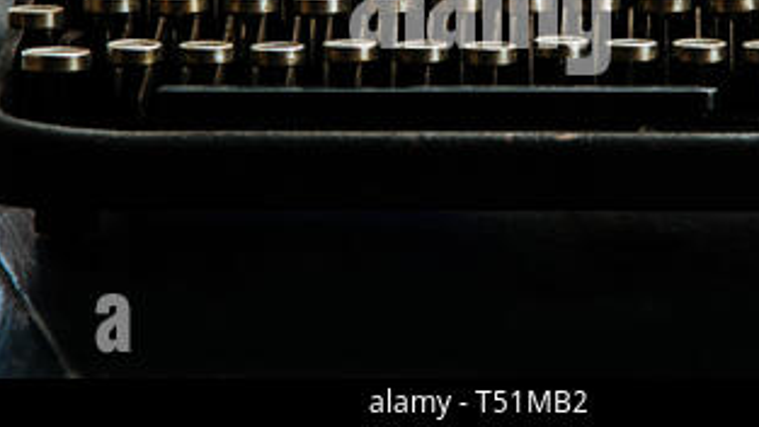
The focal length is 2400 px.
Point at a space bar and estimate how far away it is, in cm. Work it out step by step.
Pixel: (432, 110)
Endpoints: (151, 110), (714, 110)
Span in the image = 714 - 151 = 563 px
Actual span ≈ 15.5 cm
Distance = focal length * actual span / span in the image = 2400 * 15.5 / 563 = 66.1 cm
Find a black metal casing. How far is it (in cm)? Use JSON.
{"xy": [474, 151], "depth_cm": 64.6}
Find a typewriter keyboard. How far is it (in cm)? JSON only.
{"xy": [437, 20], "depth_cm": 69.1}
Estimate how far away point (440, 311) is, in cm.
62.4
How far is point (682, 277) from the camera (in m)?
0.655
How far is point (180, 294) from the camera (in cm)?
63.9
